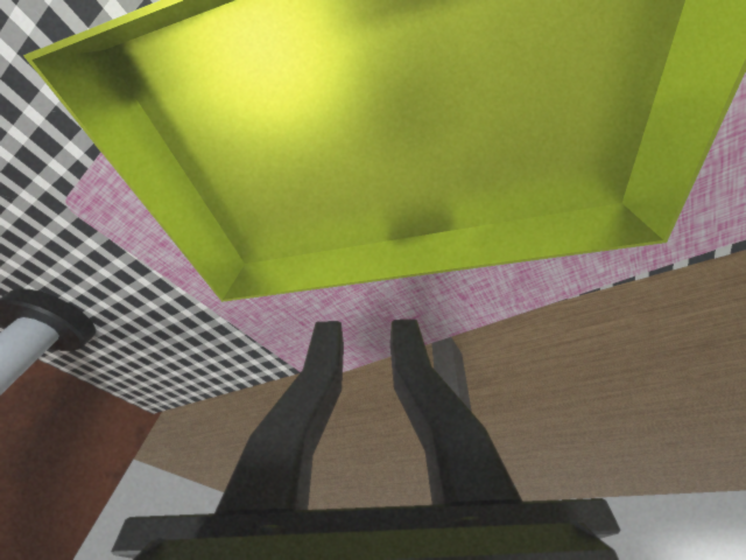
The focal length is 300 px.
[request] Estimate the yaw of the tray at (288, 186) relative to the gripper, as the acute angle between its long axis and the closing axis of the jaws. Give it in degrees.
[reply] 14
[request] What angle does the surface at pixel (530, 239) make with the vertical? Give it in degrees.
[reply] 0
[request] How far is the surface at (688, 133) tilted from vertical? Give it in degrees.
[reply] 0
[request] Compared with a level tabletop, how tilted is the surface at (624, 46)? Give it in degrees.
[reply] 0
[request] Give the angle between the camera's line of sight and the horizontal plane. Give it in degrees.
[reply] 48
